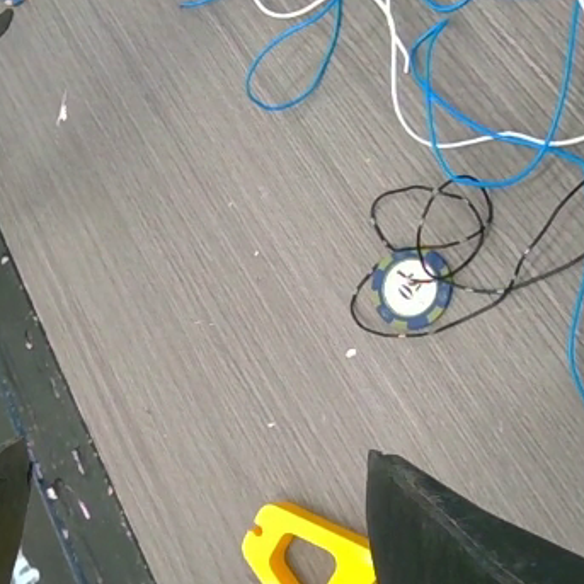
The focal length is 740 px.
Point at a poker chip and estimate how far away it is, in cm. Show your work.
Position in the image: (412, 295)
Edges: (403, 251), (420, 329)
Size in pixels = √((420 − 403)² + (329 − 251)²) = 80 px
Physical size ≈ 3.9 cm
Distance from the camera = focal length × physical size / size in pixels = 740 × 3.9 / 80 = 36.1 cm
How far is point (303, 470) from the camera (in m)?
0.39
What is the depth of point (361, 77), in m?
0.37
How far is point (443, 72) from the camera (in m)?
0.34
